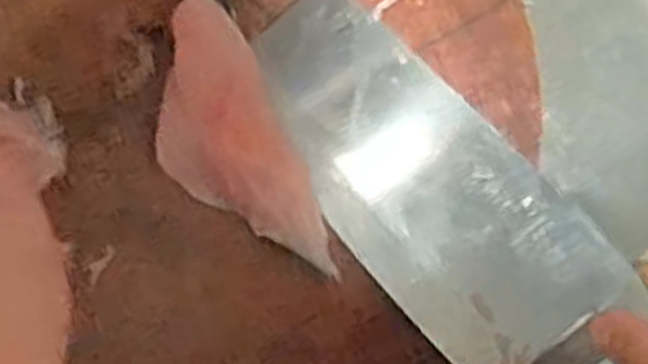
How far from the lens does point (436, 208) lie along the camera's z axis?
18.98 inches

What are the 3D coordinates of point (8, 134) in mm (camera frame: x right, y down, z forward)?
(-148, -22, 453)

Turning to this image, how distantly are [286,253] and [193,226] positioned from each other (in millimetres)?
48

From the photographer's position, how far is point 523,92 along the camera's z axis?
512 mm

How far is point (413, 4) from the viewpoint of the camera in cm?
51.7

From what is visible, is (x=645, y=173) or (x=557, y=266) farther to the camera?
(x=645, y=173)

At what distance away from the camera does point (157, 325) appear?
0.469m

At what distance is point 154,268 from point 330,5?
0.525 ft

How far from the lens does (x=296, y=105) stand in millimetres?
493

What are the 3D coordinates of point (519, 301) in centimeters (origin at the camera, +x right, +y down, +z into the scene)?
(9.2, 5.6, 47.5)

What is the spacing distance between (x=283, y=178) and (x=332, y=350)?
85 millimetres

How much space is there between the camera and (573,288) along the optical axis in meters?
0.475

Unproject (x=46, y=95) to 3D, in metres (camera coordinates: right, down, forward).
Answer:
(-0.139, -0.043, 0.484)

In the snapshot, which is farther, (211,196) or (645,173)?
(645,173)

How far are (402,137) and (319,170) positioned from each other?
0.144 feet

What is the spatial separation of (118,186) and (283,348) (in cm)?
11.3

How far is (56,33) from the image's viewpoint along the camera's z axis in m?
0.493

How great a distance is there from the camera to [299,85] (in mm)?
496

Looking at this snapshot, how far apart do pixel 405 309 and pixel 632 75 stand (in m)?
0.249

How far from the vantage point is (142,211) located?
0.478 metres

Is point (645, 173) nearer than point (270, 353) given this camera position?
No
